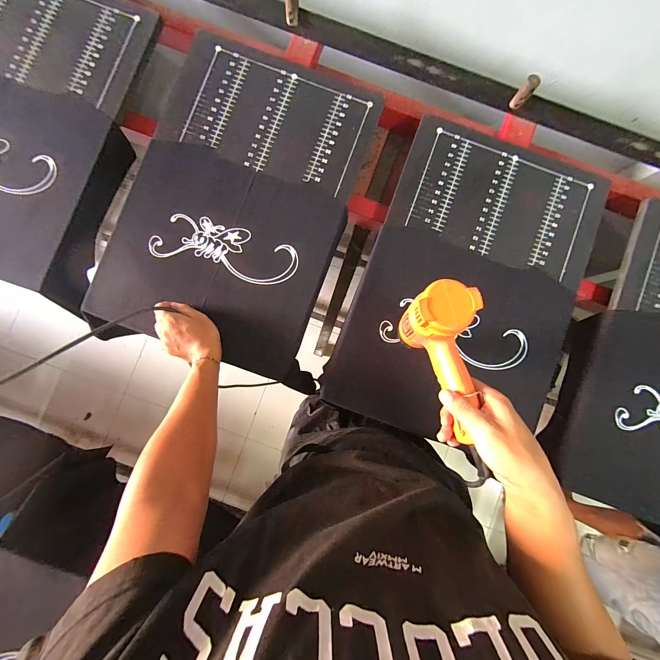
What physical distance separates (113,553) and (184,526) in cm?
5.5

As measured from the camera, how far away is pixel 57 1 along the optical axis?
57.8 centimetres

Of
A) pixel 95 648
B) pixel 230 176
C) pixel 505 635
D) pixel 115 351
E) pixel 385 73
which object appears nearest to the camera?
pixel 95 648

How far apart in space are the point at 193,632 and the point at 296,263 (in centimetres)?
48.6

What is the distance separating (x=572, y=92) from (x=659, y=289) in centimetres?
45.5

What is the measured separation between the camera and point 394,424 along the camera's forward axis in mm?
555

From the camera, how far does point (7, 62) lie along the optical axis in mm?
564

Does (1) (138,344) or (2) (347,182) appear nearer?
(2) (347,182)

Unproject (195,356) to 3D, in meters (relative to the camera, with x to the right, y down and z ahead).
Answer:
(-0.228, 0.046, 0.490)

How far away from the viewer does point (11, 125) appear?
1.846ft

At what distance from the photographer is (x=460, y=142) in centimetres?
57.6

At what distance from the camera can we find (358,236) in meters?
0.695

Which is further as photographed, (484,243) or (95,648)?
(484,243)

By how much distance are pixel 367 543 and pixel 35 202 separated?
0.795 meters

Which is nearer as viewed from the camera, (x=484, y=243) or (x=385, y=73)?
(x=484, y=243)

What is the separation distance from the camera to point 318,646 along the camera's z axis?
0.576 feet

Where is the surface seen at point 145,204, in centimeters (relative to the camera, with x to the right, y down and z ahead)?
(-35.7, -24.2, 55.6)

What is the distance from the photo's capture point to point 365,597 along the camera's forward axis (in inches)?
8.37

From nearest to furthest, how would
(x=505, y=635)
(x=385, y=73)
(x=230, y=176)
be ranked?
(x=505, y=635) → (x=230, y=176) → (x=385, y=73)

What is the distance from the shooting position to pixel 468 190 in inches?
22.48

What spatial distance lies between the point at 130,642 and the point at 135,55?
0.886m

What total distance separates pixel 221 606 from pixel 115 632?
0.214ft

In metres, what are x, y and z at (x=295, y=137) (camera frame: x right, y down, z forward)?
(-0.069, -0.379, 0.567)
